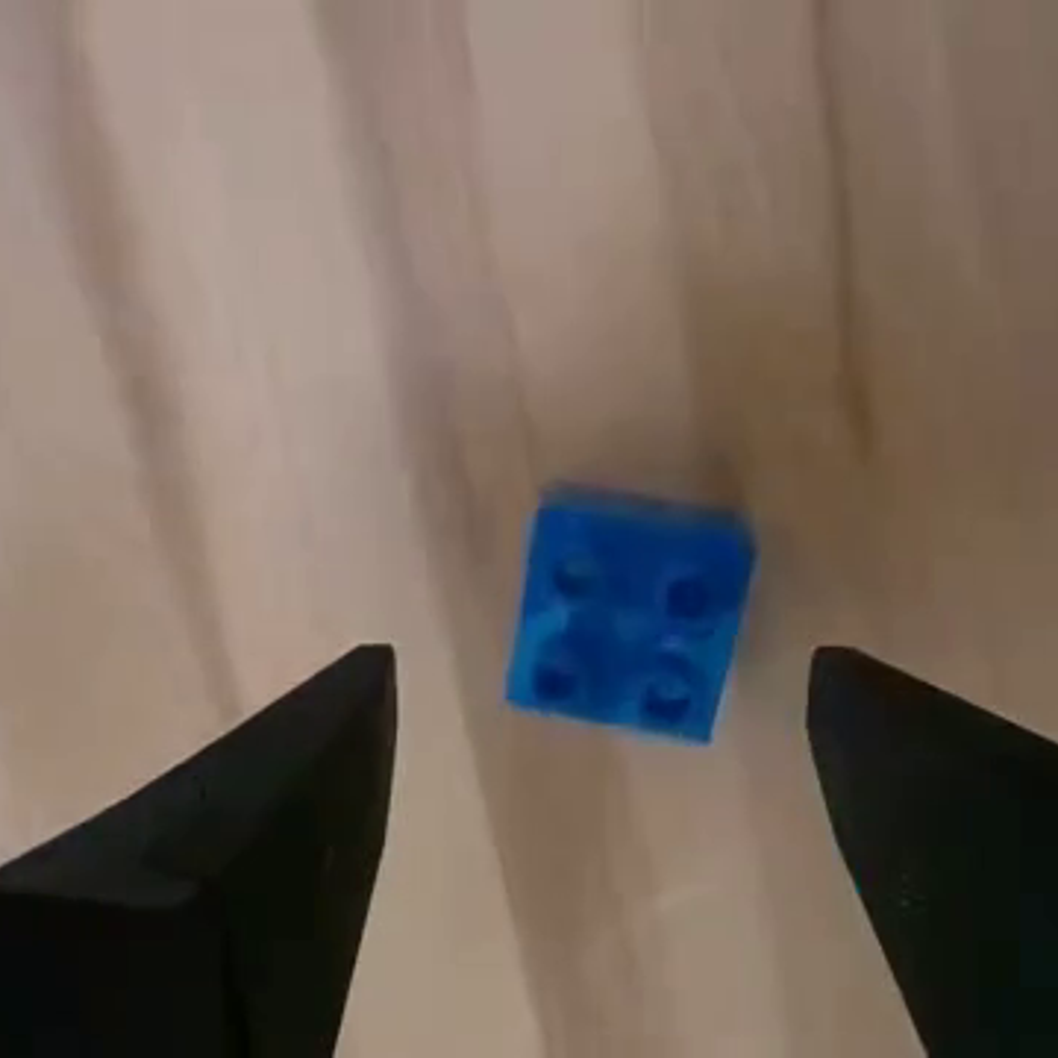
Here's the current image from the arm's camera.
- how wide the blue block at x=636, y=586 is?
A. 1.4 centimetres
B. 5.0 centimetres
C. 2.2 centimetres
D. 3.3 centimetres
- D. 3.3 centimetres
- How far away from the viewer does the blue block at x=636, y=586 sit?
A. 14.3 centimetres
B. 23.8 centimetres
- A. 14.3 centimetres
